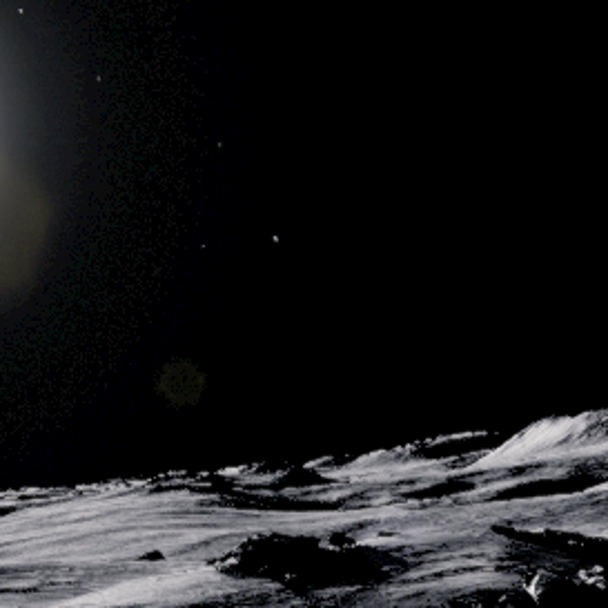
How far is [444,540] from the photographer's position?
26.1m

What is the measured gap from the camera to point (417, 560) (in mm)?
22457

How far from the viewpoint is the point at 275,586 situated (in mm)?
20136

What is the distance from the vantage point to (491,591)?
17.4 meters

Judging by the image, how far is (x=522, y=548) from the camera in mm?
23823

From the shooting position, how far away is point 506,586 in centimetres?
1784

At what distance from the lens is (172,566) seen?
29729 mm
